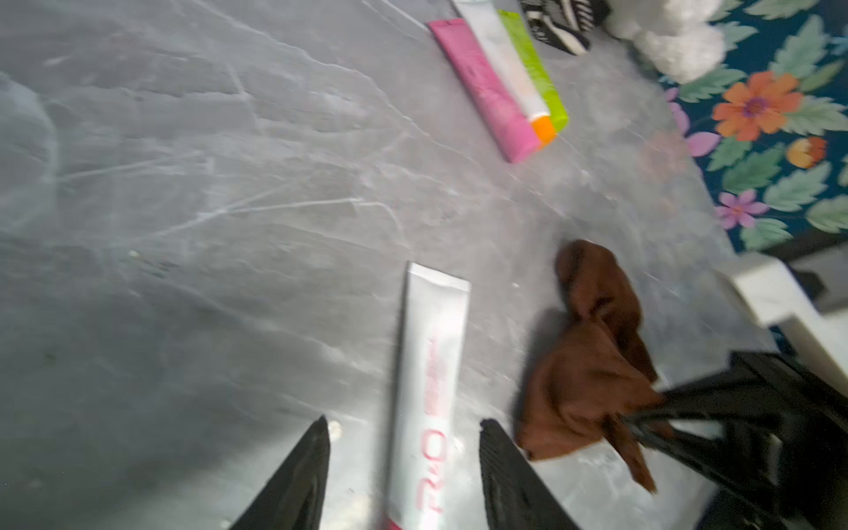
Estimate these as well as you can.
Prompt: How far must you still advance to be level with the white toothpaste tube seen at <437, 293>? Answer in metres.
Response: 0.124 m.

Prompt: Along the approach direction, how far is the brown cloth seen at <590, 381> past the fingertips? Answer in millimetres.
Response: 89 mm.

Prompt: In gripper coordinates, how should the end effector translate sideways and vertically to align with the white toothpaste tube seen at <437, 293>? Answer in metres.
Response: 0.018 m to the right, 0.027 m down.

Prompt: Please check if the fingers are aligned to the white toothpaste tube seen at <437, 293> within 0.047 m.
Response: Yep.

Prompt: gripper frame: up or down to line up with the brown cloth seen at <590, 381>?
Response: Down.

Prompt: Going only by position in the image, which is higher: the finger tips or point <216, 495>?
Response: The finger tips.

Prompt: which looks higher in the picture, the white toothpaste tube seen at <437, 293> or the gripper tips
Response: The white toothpaste tube seen at <437, 293>.

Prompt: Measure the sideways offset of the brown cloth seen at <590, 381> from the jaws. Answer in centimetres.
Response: 12.6 cm to the right.

